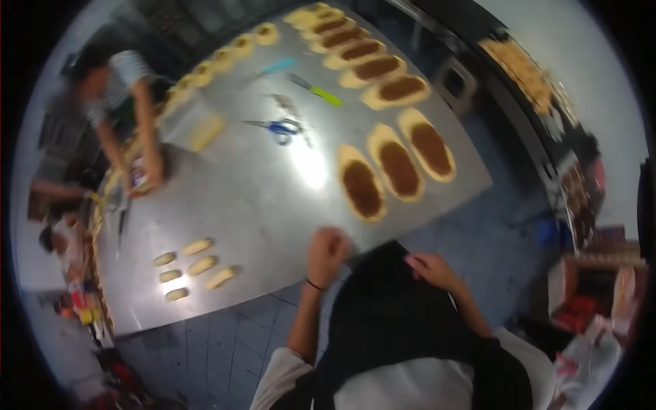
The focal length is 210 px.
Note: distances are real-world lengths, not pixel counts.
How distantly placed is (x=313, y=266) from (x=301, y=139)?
0.329 m

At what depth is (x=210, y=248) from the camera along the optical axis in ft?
1.751

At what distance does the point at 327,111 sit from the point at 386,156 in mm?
196

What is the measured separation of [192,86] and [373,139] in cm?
75.4

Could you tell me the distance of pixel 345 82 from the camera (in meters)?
0.517

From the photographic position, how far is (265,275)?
513mm

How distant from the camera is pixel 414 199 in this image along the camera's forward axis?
1.540 ft

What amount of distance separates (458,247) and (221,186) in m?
1.390

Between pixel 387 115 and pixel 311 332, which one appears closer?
pixel 311 332

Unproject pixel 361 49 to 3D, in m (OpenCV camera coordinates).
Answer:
(0.093, -0.520, 0.522)

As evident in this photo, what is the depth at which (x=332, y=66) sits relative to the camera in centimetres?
53.5

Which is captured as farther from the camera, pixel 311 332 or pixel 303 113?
pixel 303 113

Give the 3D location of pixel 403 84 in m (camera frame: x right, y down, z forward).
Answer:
(0.197, -0.351, 0.482)

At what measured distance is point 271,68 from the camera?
22.21 inches

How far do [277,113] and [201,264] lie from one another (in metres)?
0.498

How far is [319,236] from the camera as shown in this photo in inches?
16.31

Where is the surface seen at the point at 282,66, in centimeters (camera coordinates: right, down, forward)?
(-16.6, -47.5, 55.7)

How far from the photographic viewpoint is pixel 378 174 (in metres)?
0.484

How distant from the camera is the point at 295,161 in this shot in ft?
1.736

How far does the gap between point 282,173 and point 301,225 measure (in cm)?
14.3
